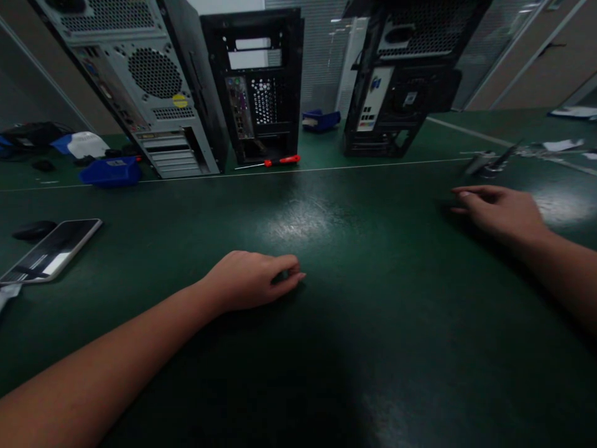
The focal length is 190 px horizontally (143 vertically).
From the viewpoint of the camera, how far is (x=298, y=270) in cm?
26.3

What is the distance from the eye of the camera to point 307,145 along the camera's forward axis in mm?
738

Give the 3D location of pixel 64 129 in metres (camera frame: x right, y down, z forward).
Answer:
(-1.100, -0.597, 0.765)

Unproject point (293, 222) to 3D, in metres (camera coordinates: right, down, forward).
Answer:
(-0.011, -0.003, 0.369)

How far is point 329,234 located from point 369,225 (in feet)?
0.263

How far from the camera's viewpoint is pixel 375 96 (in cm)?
48.7

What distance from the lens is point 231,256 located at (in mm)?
241

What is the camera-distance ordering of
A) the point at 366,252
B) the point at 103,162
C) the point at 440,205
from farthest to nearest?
the point at 103,162
the point at 440,205
the point at 366,252

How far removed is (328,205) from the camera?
42.2 cm

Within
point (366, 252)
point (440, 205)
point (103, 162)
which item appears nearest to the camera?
point (366, 252)

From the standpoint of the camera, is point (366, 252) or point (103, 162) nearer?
point (366, 252)

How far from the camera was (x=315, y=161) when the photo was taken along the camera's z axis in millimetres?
620

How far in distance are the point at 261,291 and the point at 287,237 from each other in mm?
141

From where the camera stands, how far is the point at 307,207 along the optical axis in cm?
41.2

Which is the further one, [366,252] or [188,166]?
[188,166]

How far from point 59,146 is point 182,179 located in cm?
63.9

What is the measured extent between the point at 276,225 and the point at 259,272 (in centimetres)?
16.1

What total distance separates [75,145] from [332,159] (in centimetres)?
90.9

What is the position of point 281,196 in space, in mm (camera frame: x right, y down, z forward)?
(-40, -85, 447)

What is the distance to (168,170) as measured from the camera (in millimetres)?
486

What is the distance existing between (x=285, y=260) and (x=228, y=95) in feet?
1.656

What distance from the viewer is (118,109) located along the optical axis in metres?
0.346
